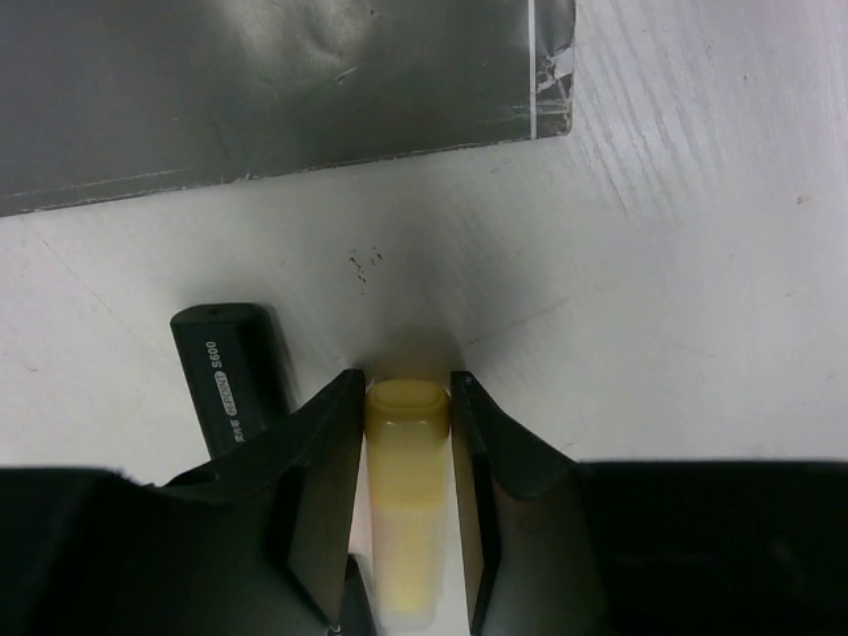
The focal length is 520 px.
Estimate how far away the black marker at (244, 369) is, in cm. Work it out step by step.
Physical size ≈ 2.5 cm
Edge pixels: (188, 387), (279, 359)
Apparent size = sqrt((279 - 188)^2 + (387 - 359)^2) = 95 px
Depth = focal length * physical size / apparent size = 520 * 2.5 / 95 = 13.7 cm
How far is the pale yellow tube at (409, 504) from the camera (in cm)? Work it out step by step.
Physical size ≈ 2.1 cm
Edge pixels: (371, 504), (445, 504)
Apparent size = 445 - 371 = 74 px
Depth = focal length * physical size / apparent size = 520 * 2.1 / 74 = 14.8 cm
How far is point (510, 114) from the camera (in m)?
0.109
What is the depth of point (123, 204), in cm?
12.3
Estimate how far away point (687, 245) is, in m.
0.128
